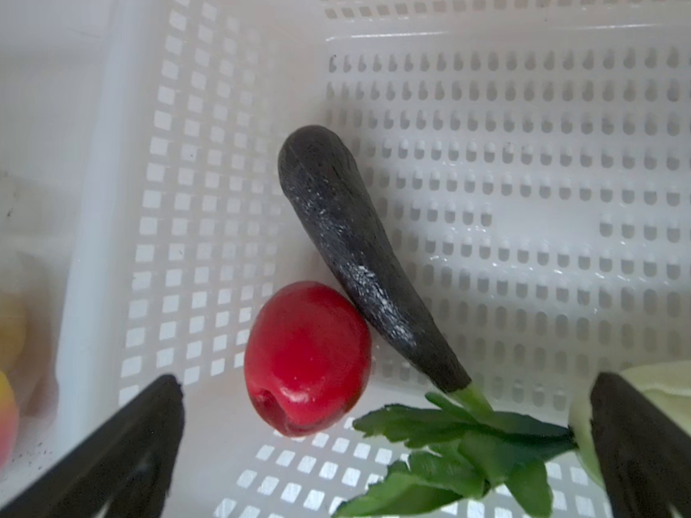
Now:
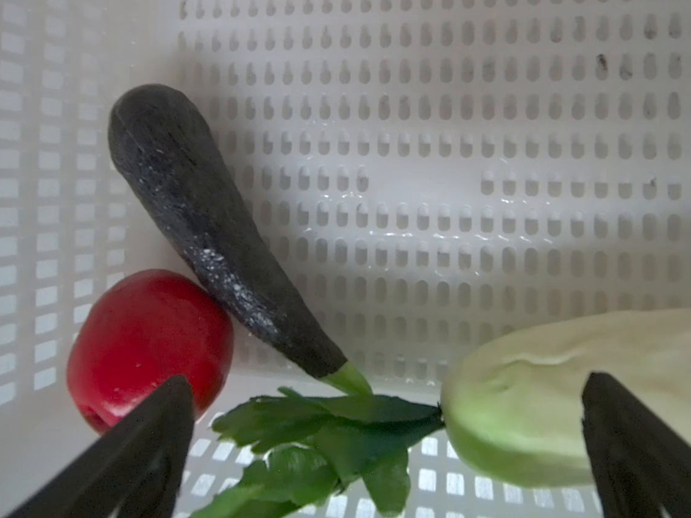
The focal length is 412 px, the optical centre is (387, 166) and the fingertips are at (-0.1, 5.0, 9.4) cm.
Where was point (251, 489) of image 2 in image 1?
[414, 477]
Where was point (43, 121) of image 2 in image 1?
[234, 151]
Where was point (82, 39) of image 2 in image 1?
[263, 87]
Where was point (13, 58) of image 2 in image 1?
[222, 101]
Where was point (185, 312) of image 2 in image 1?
[343, 318]
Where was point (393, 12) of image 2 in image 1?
[518, 71]
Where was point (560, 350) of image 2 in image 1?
out of view
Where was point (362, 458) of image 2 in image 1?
[511, 461]
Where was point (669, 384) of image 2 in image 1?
out of view
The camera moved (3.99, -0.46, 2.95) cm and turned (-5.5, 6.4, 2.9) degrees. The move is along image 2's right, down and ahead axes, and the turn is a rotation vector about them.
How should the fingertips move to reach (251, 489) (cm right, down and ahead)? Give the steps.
In image 1: (414, 477)
Lens distortion: small
Without the rotation = (414, 477) rotated by (5.5, -6.4, -2.9) degrees = (381, 418)
Disparity in x = 381 - 251 = 130 px
Pixels from centre = 381 - 387 = -6 px
Depth = (focal length · move right - pixels from centre · move ahead) / disparity = (412 · 3.99 - (-6) · 2.95) / 130 = (1643.88 - (-17.7)) / 130 = 1661.58 / 130 = 12.8 cm
Right of the camera ≈ -4.2 cm
Down from the camera ≈ 9.4 cm
Offset = (right, down, depth) - fingertips = (-4.2, 9.4, 12.8) - (-0.1, 5.0, 9.4) = (-4.1, 4.4, 3.4) cm
Between the fingers? no
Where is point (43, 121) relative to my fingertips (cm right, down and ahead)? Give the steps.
In image 1: (234, 151)
Lens distortion: small
Without the rotation = (234, 151) rotated by (5.5, -6.4, -2.9) degrees = (176, 119)
Disparity in x = 176 - 43 = 133 px
Pixels from centre = 176 - 387 = -211 px
Depth = (focal length · move right - pixels from centre · move ahead) / disparity = (412 · 3.99 - (-211) · 2.95) / 133 = (1643.88 - (-622.45)) / 133 = 2266.33 / 133 = 17.0 cm
Right of the camera ≈ -14.3 cm
Down from the camera ≈ -1.7 cm
Offset = (right, down, depth) - fingertips = (-14.3, -1.7, 17.0) - (-0.1, 5.0, 9.4) = (-14.2, -6.7, 7.6) cm
Between the fingers? no
